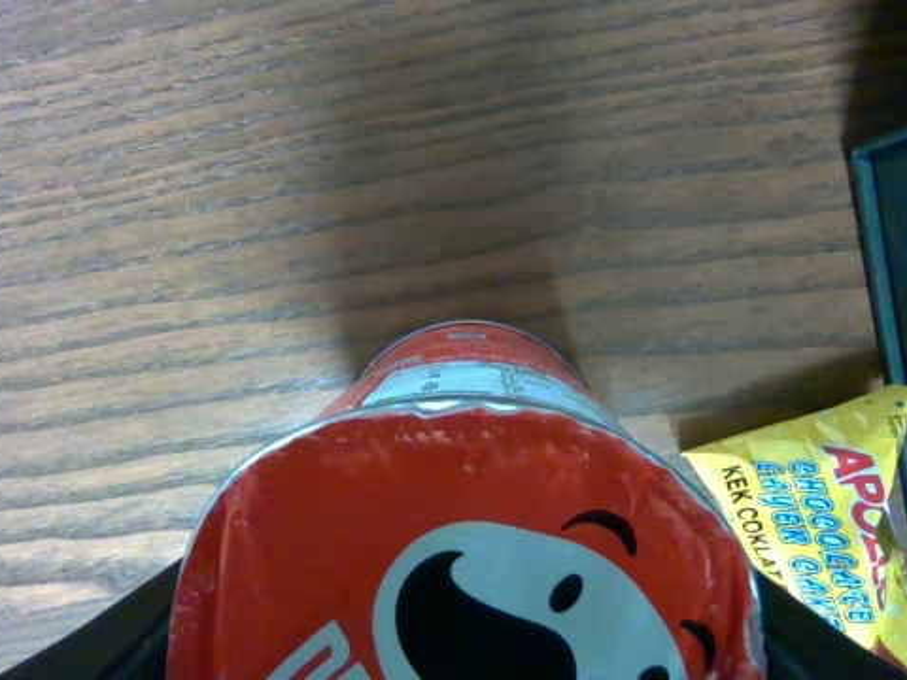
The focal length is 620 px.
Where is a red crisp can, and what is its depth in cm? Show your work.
Location: (458, 537)
Endpoints: (212, 500), (701, 500)
Apparent size = 701 - 212 = 489 px
Real size: about 4.8 cm
Distance = focal length * real size / apparent size = 620 * 4.8 / 489 = 6.1 cm
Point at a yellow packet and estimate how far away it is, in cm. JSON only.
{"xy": [798, 475], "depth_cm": 14.0}
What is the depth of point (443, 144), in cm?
15.4
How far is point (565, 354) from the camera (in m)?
0.158
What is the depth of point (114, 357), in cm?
16.2
